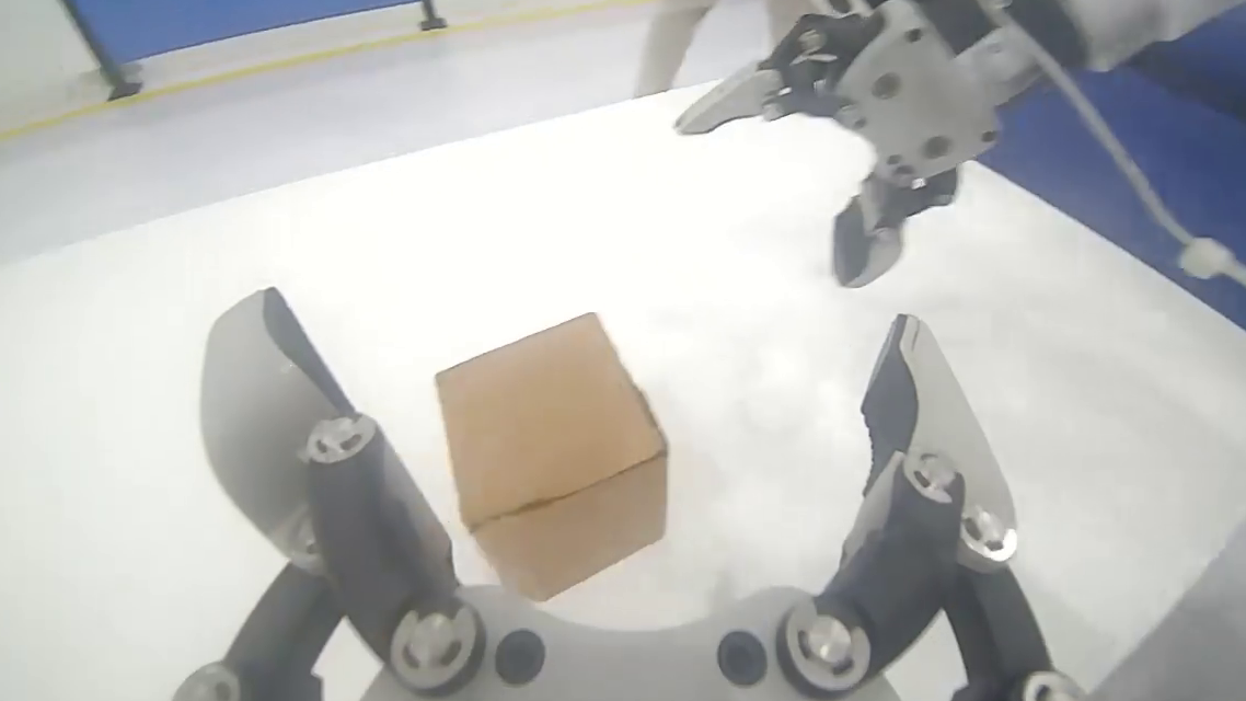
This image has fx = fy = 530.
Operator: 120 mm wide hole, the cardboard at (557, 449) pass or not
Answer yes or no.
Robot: Yes
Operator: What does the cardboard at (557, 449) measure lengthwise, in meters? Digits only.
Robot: 0.114
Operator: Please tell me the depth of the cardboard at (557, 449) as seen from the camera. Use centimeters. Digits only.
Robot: 20.2
